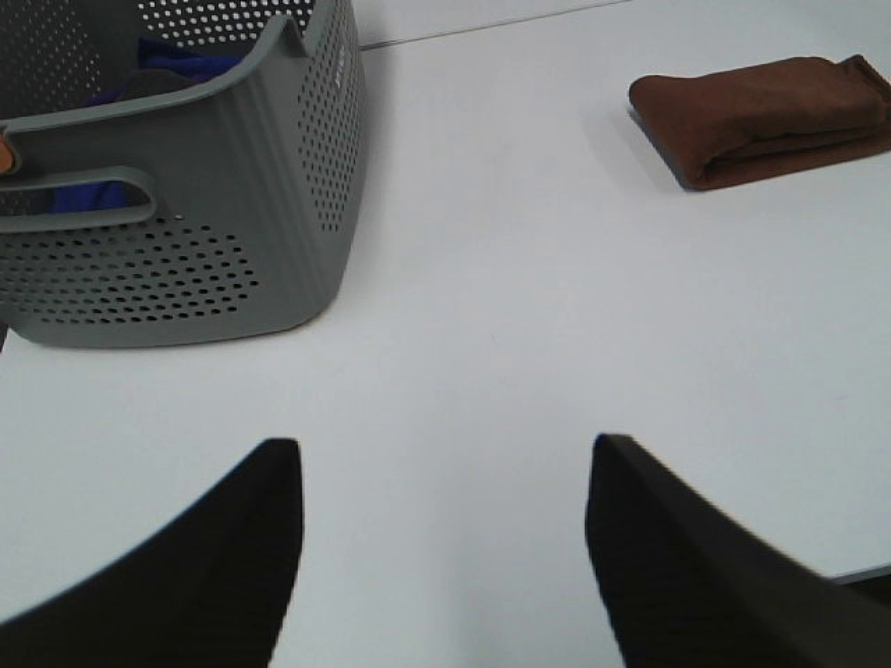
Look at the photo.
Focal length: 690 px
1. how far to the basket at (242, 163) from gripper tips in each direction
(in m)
left by 0.100 metres, up by 0.013 metres, forward by 0.261 metres
